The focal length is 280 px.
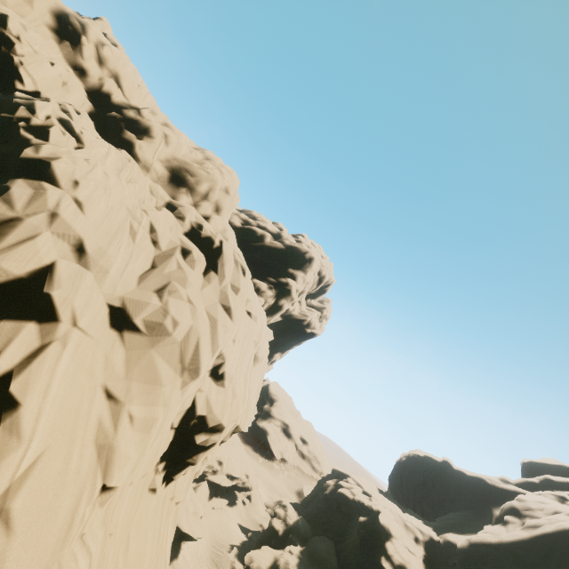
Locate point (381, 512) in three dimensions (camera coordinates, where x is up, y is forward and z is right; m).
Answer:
(-32.64, 40.72, 13.93)

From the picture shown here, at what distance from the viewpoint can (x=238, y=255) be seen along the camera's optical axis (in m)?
20.7

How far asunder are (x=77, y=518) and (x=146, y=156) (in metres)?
21.7

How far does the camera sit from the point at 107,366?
10.7 m

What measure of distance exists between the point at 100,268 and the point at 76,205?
2878mm

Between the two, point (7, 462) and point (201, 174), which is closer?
point (7, 462)

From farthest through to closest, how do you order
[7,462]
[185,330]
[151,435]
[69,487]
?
[185,330] → [151,435] → [69,487] → [7,462]

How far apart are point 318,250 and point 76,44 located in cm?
3745

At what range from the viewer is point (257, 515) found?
62375 millimetres

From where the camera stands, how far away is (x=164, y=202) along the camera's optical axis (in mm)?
19938

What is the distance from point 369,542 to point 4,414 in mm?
48131

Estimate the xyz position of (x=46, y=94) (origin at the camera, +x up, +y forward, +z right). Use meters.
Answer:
(11.34, 17.00, -14.21)

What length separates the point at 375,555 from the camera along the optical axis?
3688 cm

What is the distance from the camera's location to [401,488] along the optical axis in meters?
62.4

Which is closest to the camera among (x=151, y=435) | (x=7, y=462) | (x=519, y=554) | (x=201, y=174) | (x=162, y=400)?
(x=7, y=462)

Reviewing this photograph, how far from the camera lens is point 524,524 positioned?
3928 centimetres

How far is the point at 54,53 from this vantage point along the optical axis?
20422 millimetres

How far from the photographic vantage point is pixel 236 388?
712 inches

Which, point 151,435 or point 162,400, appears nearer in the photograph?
point 151,435

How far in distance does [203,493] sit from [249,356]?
42741mm

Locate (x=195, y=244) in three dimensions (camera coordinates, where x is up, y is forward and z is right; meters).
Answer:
(2.67, 18.81, -5.91)

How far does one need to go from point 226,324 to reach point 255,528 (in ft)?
204

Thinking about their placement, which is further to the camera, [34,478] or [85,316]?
[85,316]
